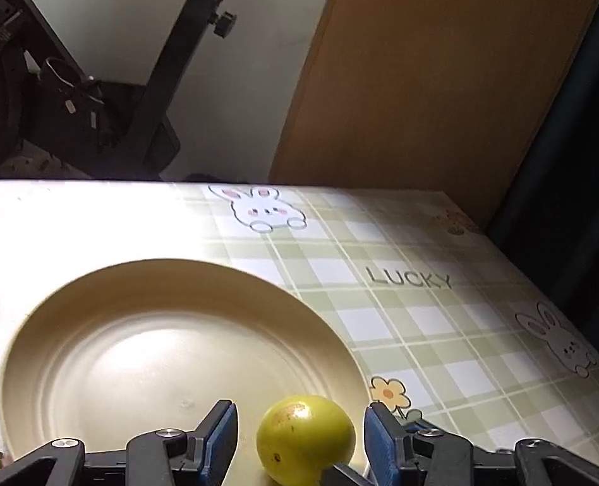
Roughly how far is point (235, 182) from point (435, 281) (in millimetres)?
1053

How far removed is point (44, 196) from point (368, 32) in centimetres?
40.5

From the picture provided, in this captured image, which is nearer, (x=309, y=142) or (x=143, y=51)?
(x=309, y=142)

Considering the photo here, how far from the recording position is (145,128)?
0.955 metres

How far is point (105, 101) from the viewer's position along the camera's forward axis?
91.9 centimetres

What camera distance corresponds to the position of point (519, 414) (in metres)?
0.310

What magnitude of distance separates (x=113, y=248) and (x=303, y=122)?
0.344 m

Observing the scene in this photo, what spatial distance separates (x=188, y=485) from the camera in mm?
93

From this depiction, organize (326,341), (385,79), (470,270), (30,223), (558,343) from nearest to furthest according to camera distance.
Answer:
(326,341)
(30,223)
(558,343)
(470,270)
(385,79)

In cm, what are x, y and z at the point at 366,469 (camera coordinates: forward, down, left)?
(21.0, 10.9, -3.3)

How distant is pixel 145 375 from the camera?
24.4 centimetres

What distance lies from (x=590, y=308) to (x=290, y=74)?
99.8 centimetres

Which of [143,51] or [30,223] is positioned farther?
[143,51]

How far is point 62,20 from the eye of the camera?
108.6 cm

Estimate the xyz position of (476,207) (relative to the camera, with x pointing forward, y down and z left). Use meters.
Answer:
(0.643, -0.055, -0.251)

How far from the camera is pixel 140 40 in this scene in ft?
3.754

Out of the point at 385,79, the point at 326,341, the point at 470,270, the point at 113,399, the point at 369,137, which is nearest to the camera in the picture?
the point at 113,399

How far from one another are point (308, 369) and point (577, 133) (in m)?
0.481

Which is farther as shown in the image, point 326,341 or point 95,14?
point 95,14

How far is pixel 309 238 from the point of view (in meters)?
0.424

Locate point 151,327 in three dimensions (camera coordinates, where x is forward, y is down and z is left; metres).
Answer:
(0.273, 0.049, 0.089)

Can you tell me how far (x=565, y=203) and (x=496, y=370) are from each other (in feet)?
1.022

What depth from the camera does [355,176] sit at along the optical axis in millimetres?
638
